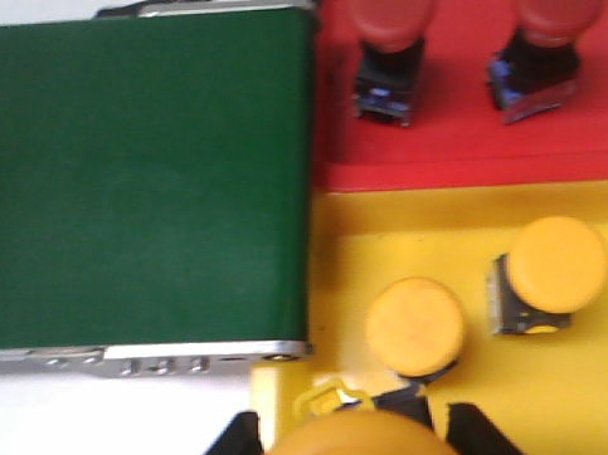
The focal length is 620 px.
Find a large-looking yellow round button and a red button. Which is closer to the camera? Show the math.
Large-looking yellow round button: pixel (559, 254), depth ≈ 23.5 cm
Red button: pixel (388, 24), depth ≈ 26.4 cm
Depths: 23.5 < 26.4
Closer: large-looking yellow round button
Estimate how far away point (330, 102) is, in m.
0.337
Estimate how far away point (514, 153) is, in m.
0.325
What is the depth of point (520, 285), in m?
0.235
